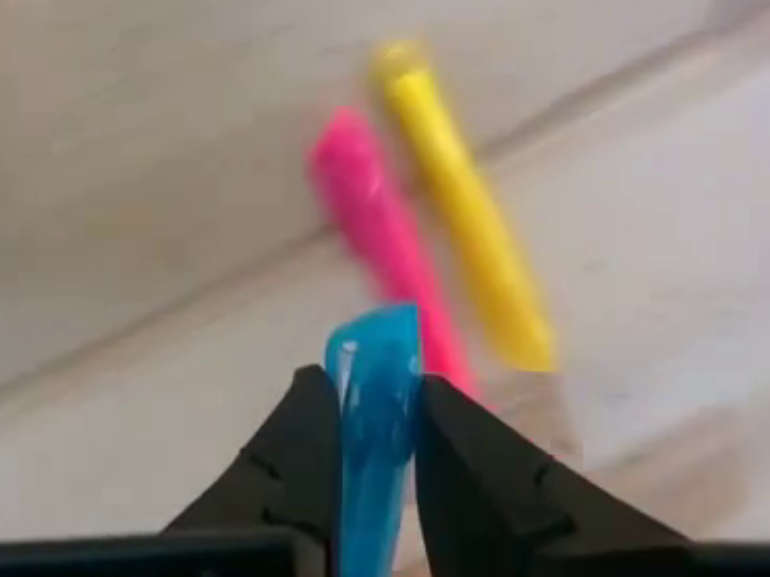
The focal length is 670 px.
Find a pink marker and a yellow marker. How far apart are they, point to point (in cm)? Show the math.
Pink marker: pixel (347, 167), depth ≈ 14.9 cm
Yellow marker: pixel (505, 289), depth ≈ 16.4 cm
Offset across the image ≈ 4.7 cm
Depth offset = 16.4 - 14.9 = 1.5 cm
Distance = √(offset across the image² + depth offset²) = √(4.7² + 1.5²) = 4.9 cm
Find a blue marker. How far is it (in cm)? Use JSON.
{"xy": [374, 362], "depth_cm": 10.6}
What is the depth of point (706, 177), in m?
0.170
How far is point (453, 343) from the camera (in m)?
0.169
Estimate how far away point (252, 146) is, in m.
0.144
